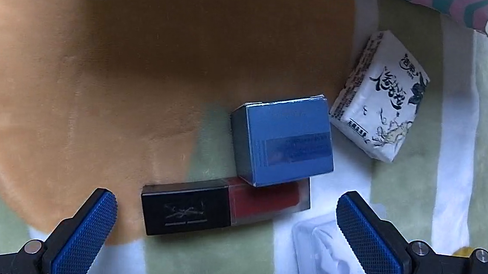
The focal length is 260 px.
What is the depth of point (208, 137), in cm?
12.6
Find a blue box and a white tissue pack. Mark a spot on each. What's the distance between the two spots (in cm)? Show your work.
Blue box: at (281, 140), depth ~ 10.3 cm
White tissue pack: at (375, 108), depth ~ 12.2 cm
Gap in the image plane ~ 5.9 cm
Depth gap = 12.2 - 10.3 = 1.9 cm
Straight-line distance = sqrt(gap in the image plane**2 + depth gap**2) = sqrt(5.9**2 + 1.9**2) = 6.2 cm
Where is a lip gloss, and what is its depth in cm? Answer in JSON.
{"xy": [223, 202], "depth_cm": 11.5}
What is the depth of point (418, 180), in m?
0.150
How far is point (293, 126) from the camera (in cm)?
10.3
